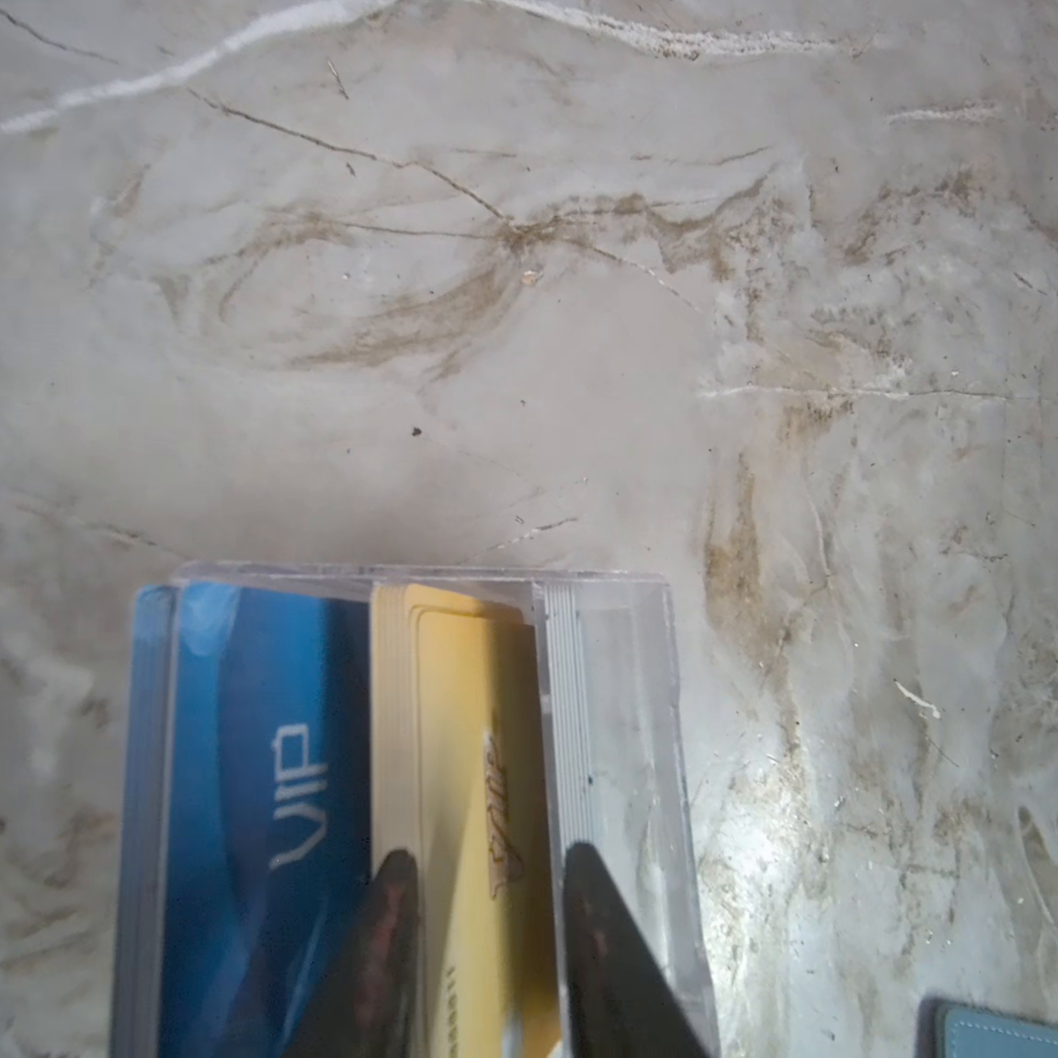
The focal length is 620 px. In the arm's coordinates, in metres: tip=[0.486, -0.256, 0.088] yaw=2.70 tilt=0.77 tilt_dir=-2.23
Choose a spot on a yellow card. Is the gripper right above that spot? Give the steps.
Yellow card: at (459, 720)
Where the gripper would land: (464, 870)
Error right in the picture ≈ -0.001 m
Error up in the picture ≈ 0.024 m
Picture right, in the arm's axes = (cos(yaw), sin(yaw)) = (cos(2.70), sin(2.70)) = (-0.904, 0.427)
Picture up, in the arm's axes = (-sin(yaw), cos(yaw)) = (-0.427, -0.904)
Move = error right × picture right + error up × picture up = -0.001 × (-0.904, 0.427) + 0.024 × (-0.427, -0.904) = (-0.009, -0.022) m
Target = tip + move = (0.486, -0.256) + (-0.009, -0.022) = (0.477, -0.278) m
Length of the move = √((-0.009)² + (-0.022)²) = 0.024 m
Lined up (within 0.02 m)? 0.024 ≥ 0.02, so no
